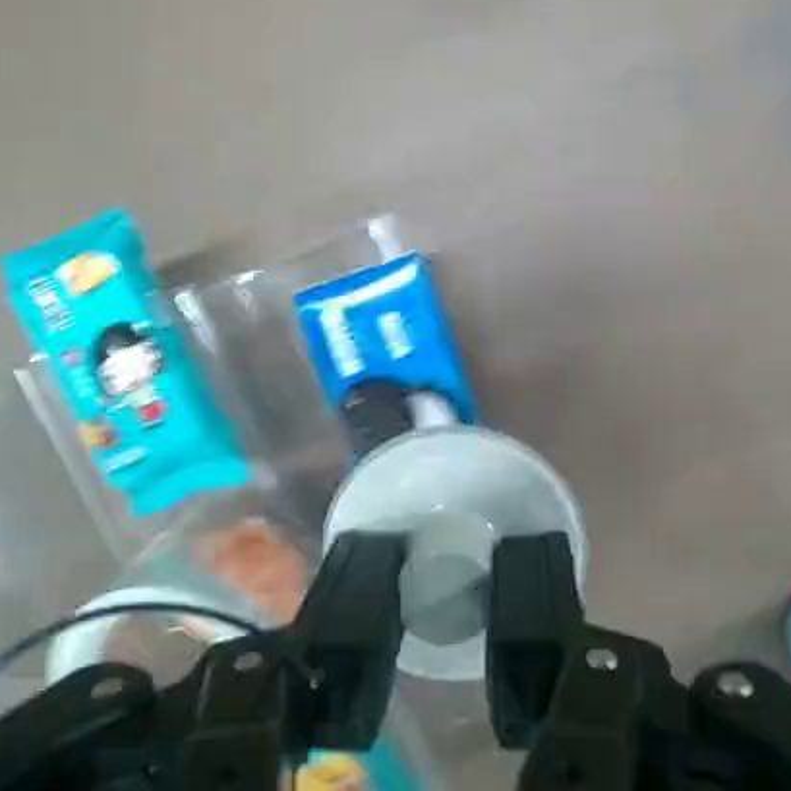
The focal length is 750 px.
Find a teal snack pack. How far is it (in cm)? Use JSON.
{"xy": [87, 298], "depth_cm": 29.6}
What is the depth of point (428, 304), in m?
0.339
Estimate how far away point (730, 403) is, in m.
0.432
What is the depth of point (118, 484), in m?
0.309
